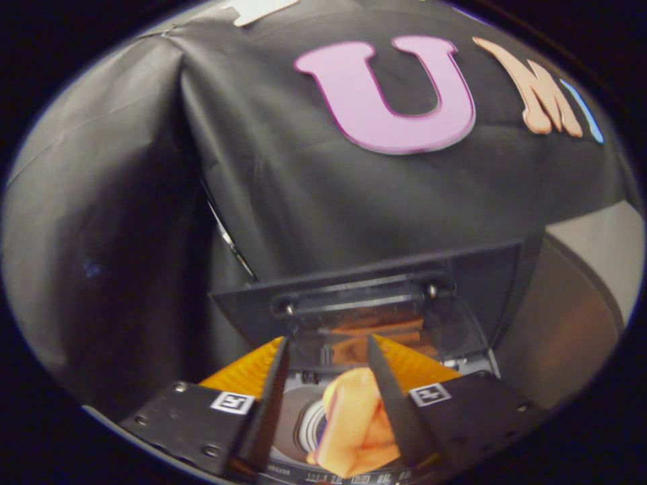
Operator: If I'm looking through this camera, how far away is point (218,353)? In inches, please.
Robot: The camera is 13.6 in from point (218,353).
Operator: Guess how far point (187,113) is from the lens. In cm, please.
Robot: I'd estimate 27.8 cm.
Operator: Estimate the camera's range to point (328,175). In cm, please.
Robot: It's about 38.4 cm away.
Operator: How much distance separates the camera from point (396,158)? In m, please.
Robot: It's about 0.344 m away.
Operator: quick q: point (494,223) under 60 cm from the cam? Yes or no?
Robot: yes
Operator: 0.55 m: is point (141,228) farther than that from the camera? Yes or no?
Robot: no
